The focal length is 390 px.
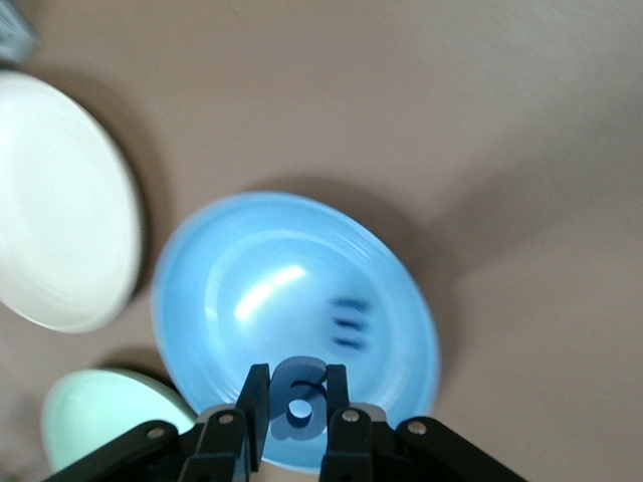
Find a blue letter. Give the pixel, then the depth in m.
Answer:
(297, 401), 0.150 m

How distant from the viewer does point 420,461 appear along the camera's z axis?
0.329 feet

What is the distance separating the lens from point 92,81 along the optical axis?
0.259 meters

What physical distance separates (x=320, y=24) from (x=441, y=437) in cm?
20.4

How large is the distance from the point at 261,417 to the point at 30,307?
0.920ft

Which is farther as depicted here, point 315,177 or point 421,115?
point 315,177

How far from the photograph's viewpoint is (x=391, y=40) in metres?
0.203

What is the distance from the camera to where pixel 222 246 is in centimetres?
25.6

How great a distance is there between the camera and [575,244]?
20.4 cm

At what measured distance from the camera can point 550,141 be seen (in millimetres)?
195

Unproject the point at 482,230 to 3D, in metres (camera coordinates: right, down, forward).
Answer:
(0.088, -0.007, 0.215)

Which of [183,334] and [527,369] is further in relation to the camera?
[183,334]

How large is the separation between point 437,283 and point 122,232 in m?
0.223

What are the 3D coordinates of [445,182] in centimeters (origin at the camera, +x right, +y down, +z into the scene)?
(6.7, -3.3, 21.4)

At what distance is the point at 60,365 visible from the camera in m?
0.345

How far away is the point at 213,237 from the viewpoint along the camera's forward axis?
25.3cm

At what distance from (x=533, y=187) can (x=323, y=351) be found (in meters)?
0.160

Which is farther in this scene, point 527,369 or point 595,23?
point 527,369
